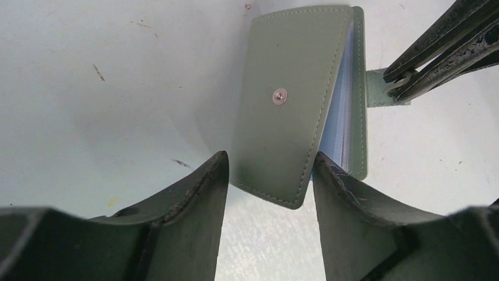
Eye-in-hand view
How far do the fingertips need to slide left or right to match up with the card holder seen at (292, 104)? Reply in plain English.
Approximately 0.011 m right.
How far forward, along the gripper's axis, is the card holder seen at (292, 104) from the tips of the jaws? Reply in plain English.
0.016 m in the pointing direction.
